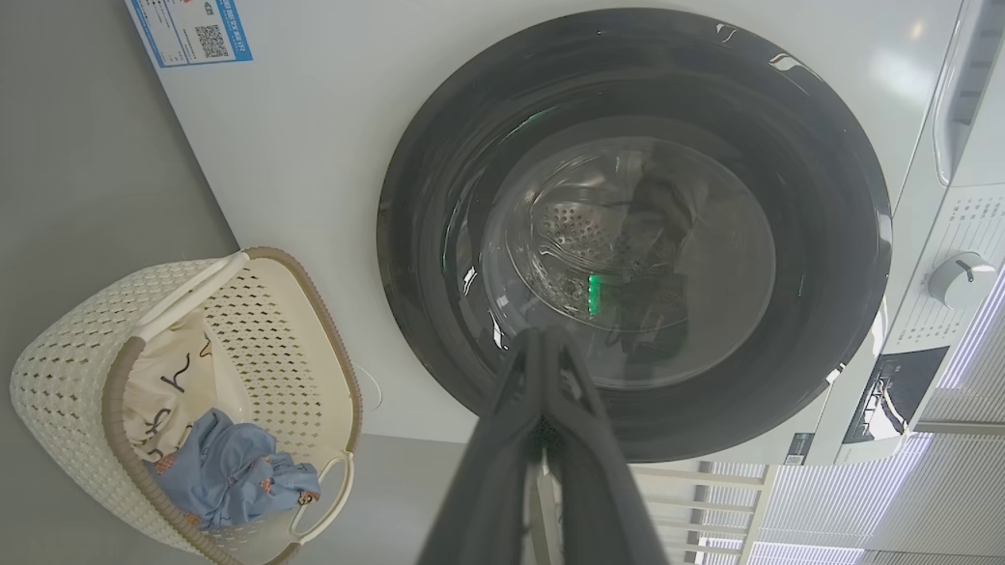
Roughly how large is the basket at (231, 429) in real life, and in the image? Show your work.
Actual span: about 29.9 cm
Opposite edges: (113, 284), (316, 534)
Span in the image = sqrt((316 - 113)^2 + (534 - 284)^2) = 322 px
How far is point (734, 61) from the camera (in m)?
0.33
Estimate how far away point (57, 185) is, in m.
0.36
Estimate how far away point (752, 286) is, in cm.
47.1
